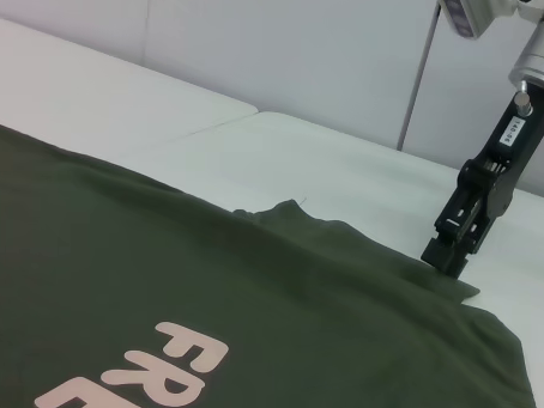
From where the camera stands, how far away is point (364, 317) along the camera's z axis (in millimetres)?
473

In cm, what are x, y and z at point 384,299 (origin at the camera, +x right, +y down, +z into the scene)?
(7.6, 6.5, 49.1)

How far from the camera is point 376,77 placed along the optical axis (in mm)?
854

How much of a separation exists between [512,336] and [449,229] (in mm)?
90

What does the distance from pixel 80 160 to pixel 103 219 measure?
112 millimetres

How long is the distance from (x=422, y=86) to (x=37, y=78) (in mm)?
436

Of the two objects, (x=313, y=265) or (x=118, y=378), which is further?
(x=313, y=265)

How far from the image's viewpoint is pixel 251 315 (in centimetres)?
45.5

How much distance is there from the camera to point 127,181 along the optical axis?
59.8 centimetres

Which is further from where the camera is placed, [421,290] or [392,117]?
[392,117]

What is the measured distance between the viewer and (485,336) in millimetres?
473

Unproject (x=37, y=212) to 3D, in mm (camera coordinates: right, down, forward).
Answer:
(-168, 6, 531)

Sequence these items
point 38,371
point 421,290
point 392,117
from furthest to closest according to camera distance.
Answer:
point 392,117
point 421,290
point 38,371

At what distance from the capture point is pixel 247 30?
911mm

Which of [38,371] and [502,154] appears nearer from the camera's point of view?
[38,371]

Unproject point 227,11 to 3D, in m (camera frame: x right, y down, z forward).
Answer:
(-0.055, -0.238, 0.916)

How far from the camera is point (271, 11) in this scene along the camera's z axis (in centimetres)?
89.0

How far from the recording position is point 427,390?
16.27 inches

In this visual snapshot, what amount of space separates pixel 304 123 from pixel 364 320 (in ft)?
1.513

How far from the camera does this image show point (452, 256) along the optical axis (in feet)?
1.782

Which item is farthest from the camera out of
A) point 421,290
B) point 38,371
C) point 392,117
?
point 392,117

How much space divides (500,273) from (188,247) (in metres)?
0.258

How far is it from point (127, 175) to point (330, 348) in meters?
0.263
